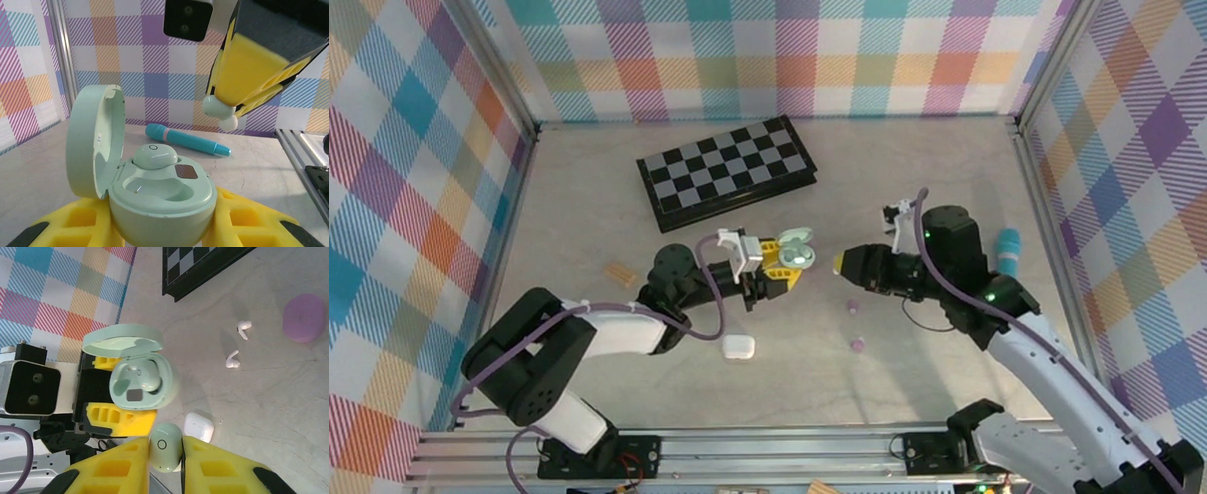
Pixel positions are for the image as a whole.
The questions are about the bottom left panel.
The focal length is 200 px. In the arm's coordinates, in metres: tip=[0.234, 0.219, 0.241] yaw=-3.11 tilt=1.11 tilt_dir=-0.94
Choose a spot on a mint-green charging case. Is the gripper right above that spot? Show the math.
Mint-green charging case: pixel (141, 381)
Going straight down, the gripper lands at: (314, 446)
Error right in the picture ≈ -0.029 m
Error up in the picture ≈ 0.041 m
Picture right, in the arm's axes = (cos(yaw), sin(yaw)) = (cos(-3.11), sin(-3.11)) = (-1.000, -0.032)
Picture up, in the arm's axes = (-sin(yaw), cos(yaw)) = (0.032, -1.000)
Move = error right · picture right + error up · picture up = -0.029 · (-1.000, -0.032) + 0.041 · (0.032, -1.000) = (0.030, -0.040) m
New position = tip + move = (0.234, 0.219) + (0.030, -0.040) = (0.264, 0.179) m
Distance to move = √(0.030² + (-0.040)²) = 0.050 m
Lined up (within 0.02 m)? 0.050 ≥ 0.02, so no
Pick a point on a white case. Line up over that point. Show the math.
White case: pixel (199, 427)
Going straight down, the gripper lands at: (314, 446)
Error right in the picture ≈ -0.153 m
Error up in the picture ≈ 0.033 m
Picture right, in the arm's axes = (cos(yaw), sin(yaw)) = (cos(-3.11), sin(-3.11)) = (-1.000, -0.032)
Picture up, in the arm's axes = (-sin(yaw), cos(yaw)) = (0.032, -1.000)
Move = error right · picture right + error up · picture up = -0.153 · (-1.000, -0.032) + 0.033 · (0.032, -1.000) = (0.154, -0.028) m
New position = tip + move = (0.234, 0.219) + (0.154, -0.028) = (0.388, 0.191) m
Distance to move = √(0.154² + (-0.028)²) = 0.157 m
Lined up before the move (within 0.02 m)? 0.157 ≥ 0.02, so no
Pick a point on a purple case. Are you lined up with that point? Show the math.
Purple case: pixel (305, 317)
Going straight down, the gripper lands at: (314, 446)
Error right in the picture ≈ 0.034 m (measured parallel to the ground, though from here the point appears left of the landing spot)
Error up in the picture ≈ 0.146 m
Picture right, in the arm's axes = (cos(yaw), sin(yaw)) = (cos(-3.11), sin(-3.11)) = (-1.000, -0.032)
Picture up, in the arm's axes = (-sin(yaw), cos(yaw)) = (0.032, -1.000)
Move = error right · picture right + error up · picture up = 0.034 · (-1.000, -0.032) + 0.146 · (0.032, -1.000) = (-0.029, -0.147) m
New position = tip + move = (0.234, 0.219) + (-0.029, -0.147) = (0.205, 0.072) m
Distance to move = √((-0.029)² + (-0.147)²) = 0.150 m
Lined up (within 0.02 m)? 0.150 ≥ 0.02, so no
